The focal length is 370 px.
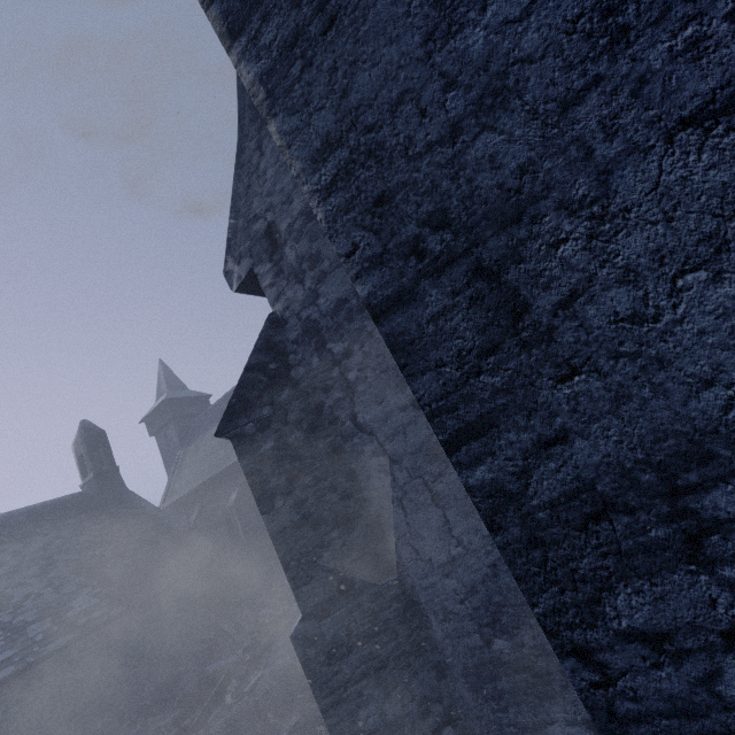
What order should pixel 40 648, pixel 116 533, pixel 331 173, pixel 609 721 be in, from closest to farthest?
pixel 609 721 → pixel 331 173 → pixel 40 648 → pixel 116 533

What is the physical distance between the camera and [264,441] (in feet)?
15.7

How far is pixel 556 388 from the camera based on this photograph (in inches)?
48.2

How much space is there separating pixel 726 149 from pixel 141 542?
70.7 ft

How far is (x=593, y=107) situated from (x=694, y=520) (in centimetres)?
128

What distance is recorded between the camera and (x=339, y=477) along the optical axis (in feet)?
15.4

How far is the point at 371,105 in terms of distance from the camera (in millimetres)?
1532

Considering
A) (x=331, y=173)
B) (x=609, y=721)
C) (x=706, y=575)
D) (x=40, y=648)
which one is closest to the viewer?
(x=706, y=575)

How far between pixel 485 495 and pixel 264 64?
224 centimetres

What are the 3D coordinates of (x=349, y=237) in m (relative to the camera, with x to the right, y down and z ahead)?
(-0.08, -0.57, 1.61)

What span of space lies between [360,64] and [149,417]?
3559cm

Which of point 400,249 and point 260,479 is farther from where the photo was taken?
point 260,479

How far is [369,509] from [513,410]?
3.69 m

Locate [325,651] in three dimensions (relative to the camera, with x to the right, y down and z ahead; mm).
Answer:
(-475, 3218, 4160)

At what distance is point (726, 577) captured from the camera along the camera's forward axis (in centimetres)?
103

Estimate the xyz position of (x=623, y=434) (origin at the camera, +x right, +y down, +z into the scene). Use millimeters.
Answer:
(790, 208, 1136)

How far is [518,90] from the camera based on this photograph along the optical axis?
4.09 ft

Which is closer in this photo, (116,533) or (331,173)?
(331,173)

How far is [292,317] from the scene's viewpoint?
16.7 feet

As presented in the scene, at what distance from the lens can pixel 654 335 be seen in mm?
1088

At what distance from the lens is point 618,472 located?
1.15 metres

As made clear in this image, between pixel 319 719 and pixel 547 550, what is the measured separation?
24.5 ft

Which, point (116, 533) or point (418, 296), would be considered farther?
point (116, 533)
